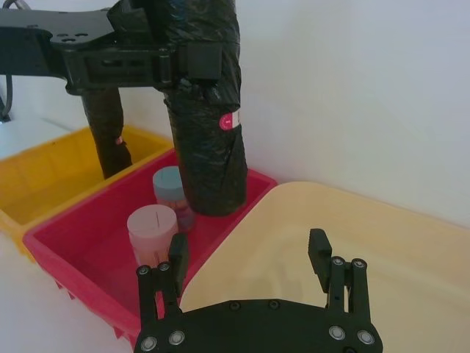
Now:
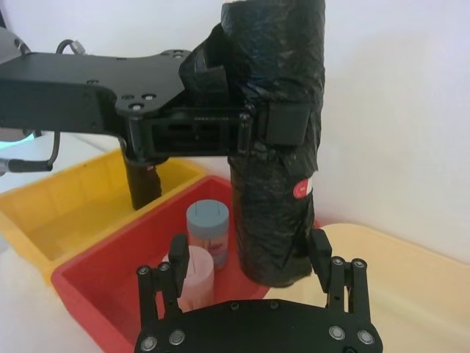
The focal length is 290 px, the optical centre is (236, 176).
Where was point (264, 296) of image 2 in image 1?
[222, 241]
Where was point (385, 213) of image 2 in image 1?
[333, 169]
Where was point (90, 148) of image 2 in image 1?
[57, 129]
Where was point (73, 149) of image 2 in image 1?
[41, 130]
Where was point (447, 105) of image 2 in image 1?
[375, 66]
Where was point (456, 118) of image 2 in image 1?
[383, 77]
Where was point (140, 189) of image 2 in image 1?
[110, 160]
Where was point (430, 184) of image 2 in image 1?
[367, 139]
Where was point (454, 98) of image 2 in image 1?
[380, 59]
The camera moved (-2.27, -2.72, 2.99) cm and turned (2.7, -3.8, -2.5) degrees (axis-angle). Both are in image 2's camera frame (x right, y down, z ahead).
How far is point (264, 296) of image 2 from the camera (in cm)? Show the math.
In image 1: (222, 241)
Lens distortion: small
With the camera's turn undone = (222, 241) rotated by (-2.7, 3.8, 2.5) degrees = (238, 255)
Parallax in y = 255 - 296 = -41 px
Pixels from centre = 255 - 176 = 79 px
Depth = (focal length * move down - pixels from centre * move ahead) / parallax = (290 * (-2.72) - 79 * 2.99) / (-41) = (-788.8 - 236.21) / (-41) = -1025.01 / (-41) = 25.0 cm
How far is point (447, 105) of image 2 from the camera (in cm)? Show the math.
In image 1: (375, 66)
Lens distortion: small
With the camera's turn undone = (375, 66) rotated by (-2.7, 3.8, 2.5) degrees = (401, 84)
Parallax in x = 401 - 447 = -46 px
Pixels from centre = 401 - 236 = 165 px
Depth = (focal length * move right - pixels from centre * move ahead) / parallax = (290 * (-2.27) - 165 * 2.99) / (-46) = (-658.3 - 493.35) / (-46) = -1151.65 / (-46) = 25.0 cm
